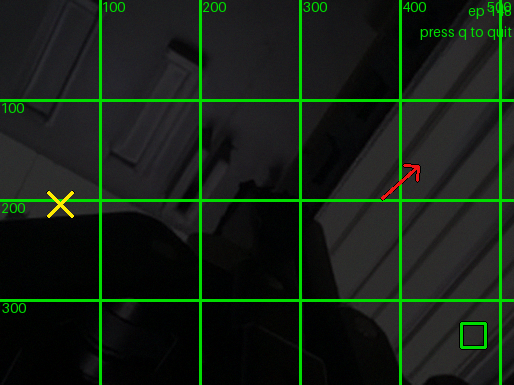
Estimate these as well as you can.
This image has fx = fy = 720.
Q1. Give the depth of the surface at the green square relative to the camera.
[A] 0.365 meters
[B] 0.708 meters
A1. [A] 0.365 meters

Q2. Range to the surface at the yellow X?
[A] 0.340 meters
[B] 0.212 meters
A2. [A] 0.340 meters

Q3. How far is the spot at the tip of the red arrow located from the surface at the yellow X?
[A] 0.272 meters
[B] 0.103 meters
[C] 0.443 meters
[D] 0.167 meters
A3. [D] 0.167 meters

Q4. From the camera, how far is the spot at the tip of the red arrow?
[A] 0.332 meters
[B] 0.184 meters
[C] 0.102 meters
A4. [A] 0.332 meters

